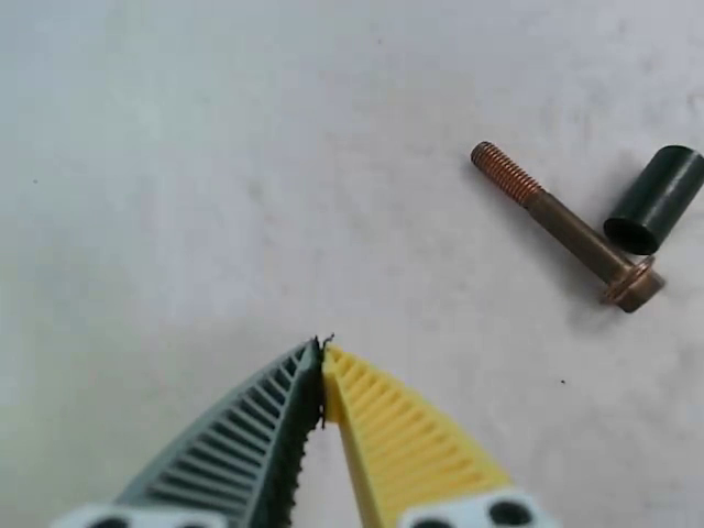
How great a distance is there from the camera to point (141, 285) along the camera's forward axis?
183 mm

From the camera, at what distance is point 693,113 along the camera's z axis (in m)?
0.18

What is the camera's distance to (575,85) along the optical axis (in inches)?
7.54

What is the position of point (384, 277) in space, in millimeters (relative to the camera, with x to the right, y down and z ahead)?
(11, 4, 174)

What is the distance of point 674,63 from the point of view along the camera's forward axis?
0.19m

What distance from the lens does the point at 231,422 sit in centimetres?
9.9

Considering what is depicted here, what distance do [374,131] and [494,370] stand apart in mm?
101

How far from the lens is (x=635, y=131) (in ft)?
0.60

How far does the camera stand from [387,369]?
16.2cm

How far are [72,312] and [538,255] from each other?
0.550 feet

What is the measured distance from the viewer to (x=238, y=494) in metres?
0.08

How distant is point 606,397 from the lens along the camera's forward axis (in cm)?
15.2

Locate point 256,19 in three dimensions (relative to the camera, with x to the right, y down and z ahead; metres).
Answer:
(-0.043, -0.110, 0.222)

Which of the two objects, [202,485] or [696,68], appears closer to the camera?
[202,485]

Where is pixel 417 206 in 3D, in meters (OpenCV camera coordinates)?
(0.024, -0.022, 0.182)

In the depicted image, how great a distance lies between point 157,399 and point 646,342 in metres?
0.16

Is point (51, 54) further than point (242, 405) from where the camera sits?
Yes

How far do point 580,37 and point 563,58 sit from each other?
12mm

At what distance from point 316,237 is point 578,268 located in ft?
0.30

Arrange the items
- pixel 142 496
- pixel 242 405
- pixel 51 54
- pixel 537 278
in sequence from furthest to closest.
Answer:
pixel 51 54
pixel 537 278
pixel 242 405
pixel 142 496

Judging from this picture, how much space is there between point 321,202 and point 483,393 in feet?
0.29

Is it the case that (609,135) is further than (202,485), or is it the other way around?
(609,135)

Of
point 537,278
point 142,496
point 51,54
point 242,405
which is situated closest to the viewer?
point 142,496
